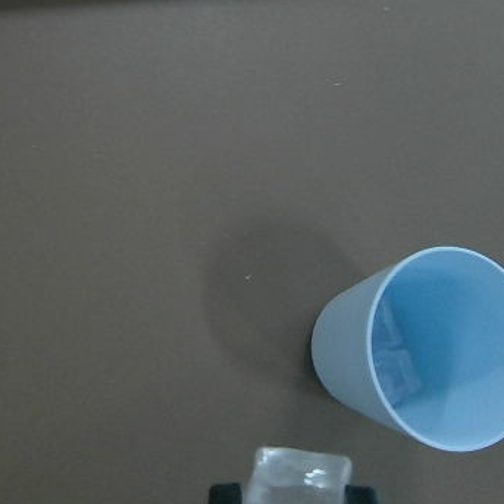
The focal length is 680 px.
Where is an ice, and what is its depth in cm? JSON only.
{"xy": [291, 479], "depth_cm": 16.8}
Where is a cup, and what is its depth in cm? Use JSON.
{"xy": [428, 347], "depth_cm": 32.4}
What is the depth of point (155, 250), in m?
0.323
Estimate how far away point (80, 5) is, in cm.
34.6
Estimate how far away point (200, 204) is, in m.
0.336
